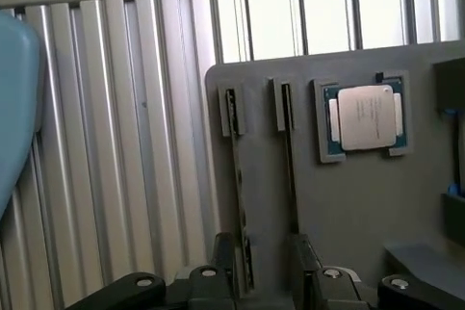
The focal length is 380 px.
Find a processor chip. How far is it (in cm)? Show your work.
Location: (367, 107)
Edge pixels: (365, 85), (372, 148)
Span in the image = √((372 − 365)² + (148 − 85)²) = 63 px
Real span ≈ 4.2 cm
Depth = focal length × real span ÷ span in the image = 380 × 4.2 ÷ 63 = 25.3 cm
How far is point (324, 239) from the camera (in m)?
0.274
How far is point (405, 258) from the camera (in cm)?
25.5
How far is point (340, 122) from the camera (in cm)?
25.6
